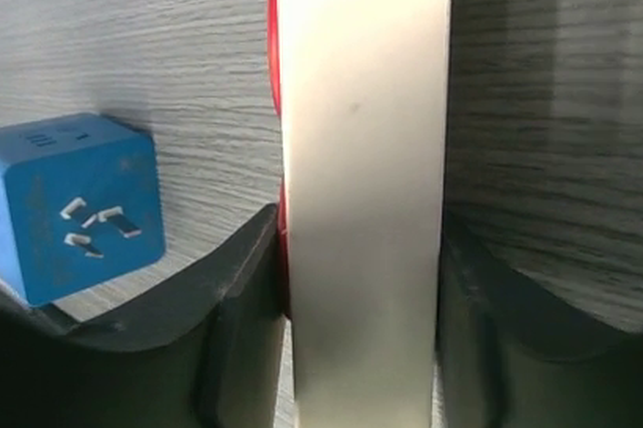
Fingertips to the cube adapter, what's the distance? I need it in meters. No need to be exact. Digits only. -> 0.15
